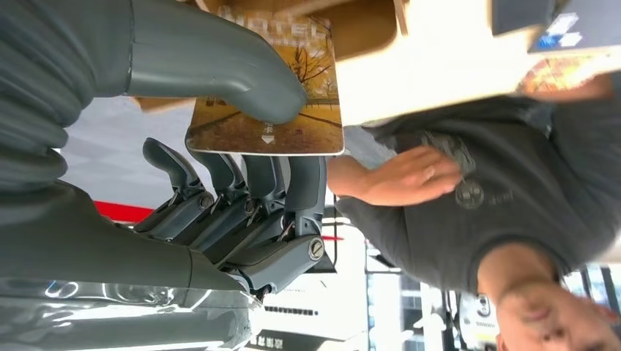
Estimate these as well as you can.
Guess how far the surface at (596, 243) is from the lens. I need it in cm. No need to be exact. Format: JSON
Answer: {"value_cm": 55}
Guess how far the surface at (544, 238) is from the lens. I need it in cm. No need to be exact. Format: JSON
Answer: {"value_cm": 56}
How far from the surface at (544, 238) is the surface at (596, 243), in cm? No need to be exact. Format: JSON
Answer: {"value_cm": 8}
